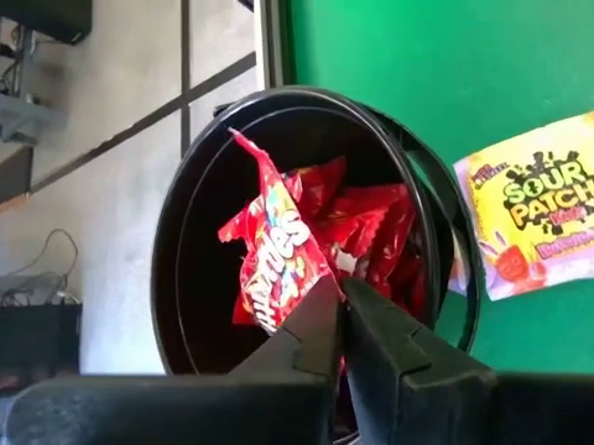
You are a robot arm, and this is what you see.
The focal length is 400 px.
Say which is nearer to the lens: the spot at (563, 126) or the spot at (74, 129). The spot at (563, 126).
I need to know: is the spot at (40, 171) nearer the camera than the spot at (84, 304) is? (yes/no) No.
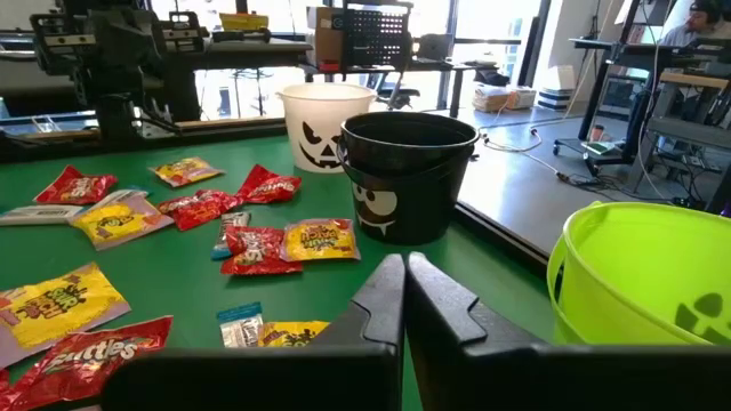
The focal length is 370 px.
Say which is nearer to the lens: the spot at (110, 322) or the spot at (407, 56). The spot at (110, 322).
I need to know: is the spot at (363, 335) nearer the camera than the spot at (434, 274) is? (yes/no) Yes.
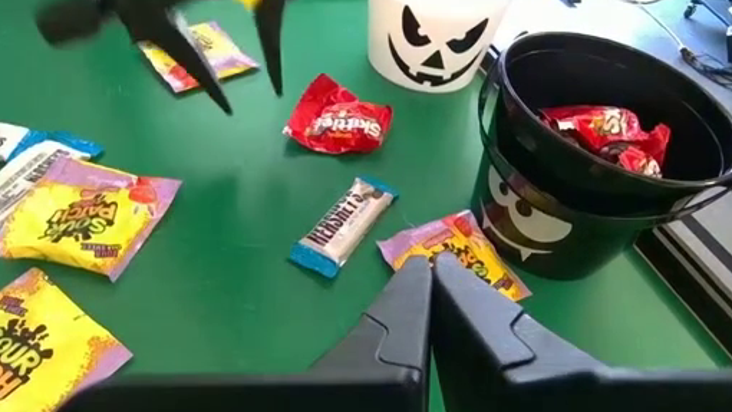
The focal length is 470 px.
Say which is nearer to the lens: the spot at (551, 160) or the spot at (648, 26). The spot at (551, 160).
I need to know: is the spot at (411, 207) nearer the camera than the spot at (139, 372) is? (yes/no) No.
